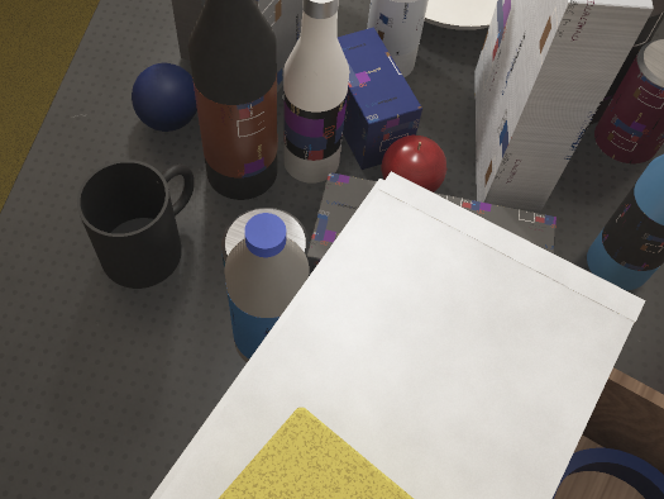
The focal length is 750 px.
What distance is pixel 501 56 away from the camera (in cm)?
74.3

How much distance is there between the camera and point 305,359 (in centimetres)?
40.8

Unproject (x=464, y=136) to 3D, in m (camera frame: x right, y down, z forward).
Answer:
(0.144, -0.124, 0.835)

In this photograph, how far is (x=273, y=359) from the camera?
0.407m

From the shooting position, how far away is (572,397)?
1.336 ft

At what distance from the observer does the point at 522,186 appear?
0.729 meters

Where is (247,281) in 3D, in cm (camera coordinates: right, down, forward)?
(-6.4, 2.4, 56.2)

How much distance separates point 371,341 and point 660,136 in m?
0.507

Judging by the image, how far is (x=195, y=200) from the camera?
774 mm

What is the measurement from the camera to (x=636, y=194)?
0.662 meters

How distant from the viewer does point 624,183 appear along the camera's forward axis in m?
0.815

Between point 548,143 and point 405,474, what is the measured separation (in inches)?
15.17

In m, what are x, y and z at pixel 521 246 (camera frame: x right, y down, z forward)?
(0.110, -0.002, 0.451)

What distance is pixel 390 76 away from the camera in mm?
769
